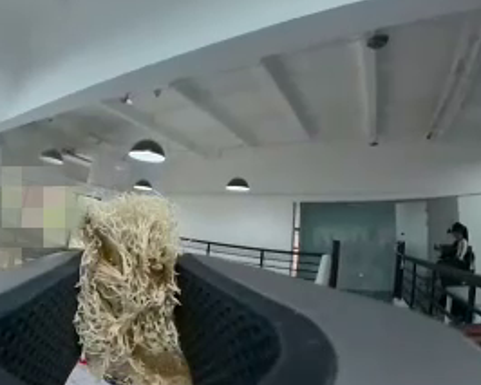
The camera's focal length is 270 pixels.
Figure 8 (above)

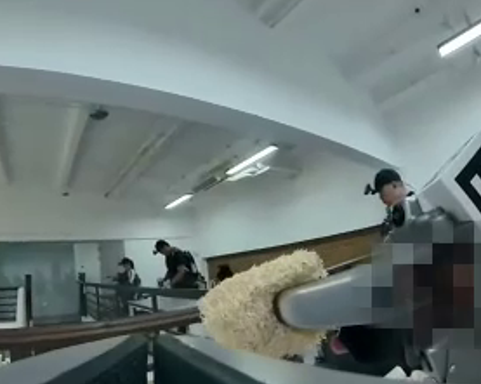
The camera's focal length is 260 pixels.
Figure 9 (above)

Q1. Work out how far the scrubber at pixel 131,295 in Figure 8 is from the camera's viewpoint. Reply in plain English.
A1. Somewhere near 0.1m.

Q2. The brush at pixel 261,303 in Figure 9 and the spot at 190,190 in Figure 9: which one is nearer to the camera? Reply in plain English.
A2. Closer: the brush at pixel 261,303 in Figure 9

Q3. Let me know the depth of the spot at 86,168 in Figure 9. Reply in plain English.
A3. Approximately 4.1m.

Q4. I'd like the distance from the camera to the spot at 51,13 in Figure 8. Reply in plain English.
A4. It's roughly 2.1m from the lens.

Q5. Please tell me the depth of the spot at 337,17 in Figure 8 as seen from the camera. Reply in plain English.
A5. Depth: 1.0m.

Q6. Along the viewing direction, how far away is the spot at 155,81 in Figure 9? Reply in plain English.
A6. I'd estimate 1.3m.

